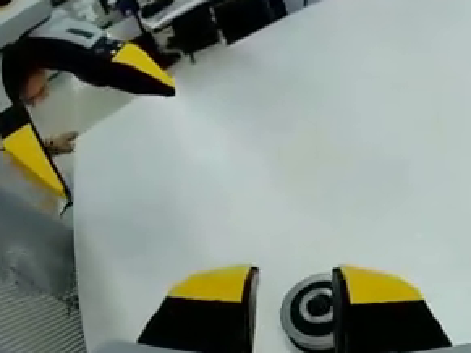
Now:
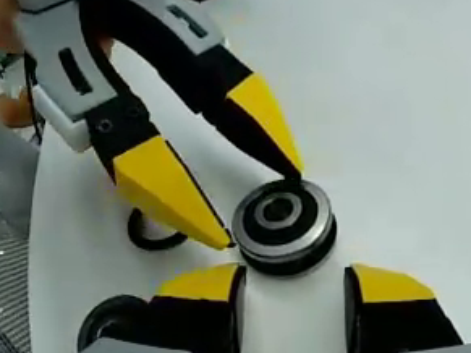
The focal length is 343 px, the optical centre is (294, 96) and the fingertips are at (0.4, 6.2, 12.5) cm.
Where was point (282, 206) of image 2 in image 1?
[322, 302]
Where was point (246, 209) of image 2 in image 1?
[293, 303]
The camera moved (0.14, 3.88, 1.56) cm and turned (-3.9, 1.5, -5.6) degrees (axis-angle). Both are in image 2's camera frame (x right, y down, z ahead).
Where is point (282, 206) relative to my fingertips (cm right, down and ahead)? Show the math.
Match in image 1: (322, 302)
Lens distortion: too large to triangulate
Depth ≈ 13.6 cm
Right of the camera = (x - centre x) × depth / focal length = (282 - 294) × 13.6 / 343 = -0.5 cm
Down from the camera = (y - centre y) × depth / focal length = (206 - 96) × 13.6 / 343 = 4.4 cm
Offset = (right, down, depth) - fingertips = (-0.5, 4.4, 13.6) - (0.4, 6.2, 12.5) = (-0.9, -1.8, 1.1) cm
Would the fingertips close on that exact spot? maybe
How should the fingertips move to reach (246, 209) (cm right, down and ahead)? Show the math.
Match in image 1: (293, 303)
Lens distortion: too large to triangulate
Depth ≈ 13.7 cm
Right of the camera ≈ -2.0 cm
Down from the camera ≈ 4.7 cm
Offset = (right, down, depth) - fingertips = (-2.0, 4.7, 13.7) - (0.4, 6.2, 12.5) = (-2.4, -1.5, 1.2) cm
Would the fingertips close on that exact spot? maybe
